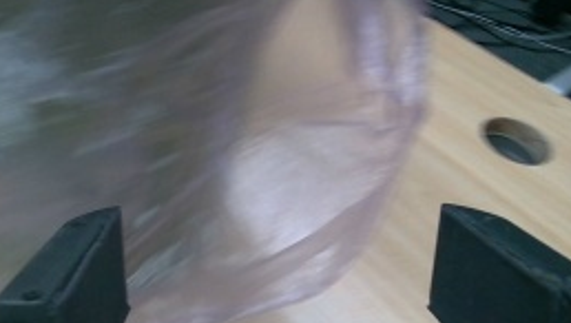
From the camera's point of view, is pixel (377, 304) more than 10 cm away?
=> Yes.
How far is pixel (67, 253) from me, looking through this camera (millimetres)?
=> 75 mm.
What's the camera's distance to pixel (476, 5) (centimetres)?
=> 193.8 cm.
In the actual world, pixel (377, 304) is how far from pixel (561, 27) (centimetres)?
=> 198.7 cm.
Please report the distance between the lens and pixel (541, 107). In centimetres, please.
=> 39.8 cm.
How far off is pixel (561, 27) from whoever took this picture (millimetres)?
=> 1903 mm.
